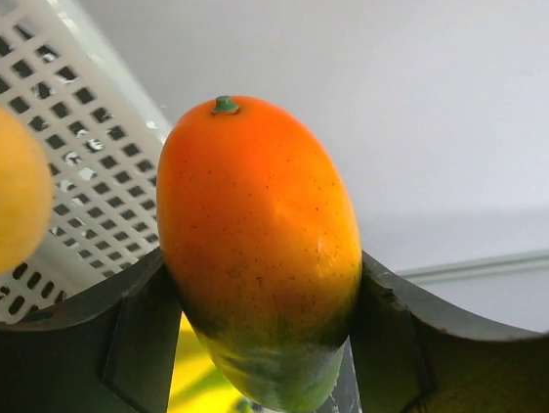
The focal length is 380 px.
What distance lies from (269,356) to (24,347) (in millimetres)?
65

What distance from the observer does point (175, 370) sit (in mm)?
168

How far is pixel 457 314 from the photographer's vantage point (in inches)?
3.19

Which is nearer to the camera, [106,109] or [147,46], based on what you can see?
[106,109]

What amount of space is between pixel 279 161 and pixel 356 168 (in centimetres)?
36.6

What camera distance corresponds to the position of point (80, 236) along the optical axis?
0.717ft

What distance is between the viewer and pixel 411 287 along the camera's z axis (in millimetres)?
99

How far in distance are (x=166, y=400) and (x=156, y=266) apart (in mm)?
42

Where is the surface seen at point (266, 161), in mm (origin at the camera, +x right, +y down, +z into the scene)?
(-2, -11, 91)

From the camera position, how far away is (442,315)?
0.264 feet

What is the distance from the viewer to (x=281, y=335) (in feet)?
0.319

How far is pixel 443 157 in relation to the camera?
423mm

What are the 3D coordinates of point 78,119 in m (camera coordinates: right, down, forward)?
(-0.091, -0.040, 0.175)

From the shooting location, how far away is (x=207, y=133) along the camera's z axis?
95 mm

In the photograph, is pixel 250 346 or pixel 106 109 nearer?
pixel 250 346

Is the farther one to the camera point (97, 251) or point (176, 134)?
point (97, 251)
